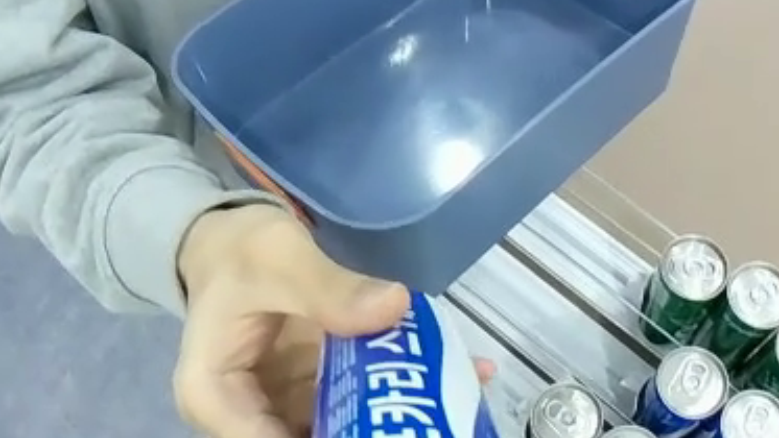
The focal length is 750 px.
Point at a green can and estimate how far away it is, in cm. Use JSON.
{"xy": [683, 290], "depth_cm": 53.4}
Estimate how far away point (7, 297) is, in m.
1.717
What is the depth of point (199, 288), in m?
0.275
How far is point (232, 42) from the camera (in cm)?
41.8
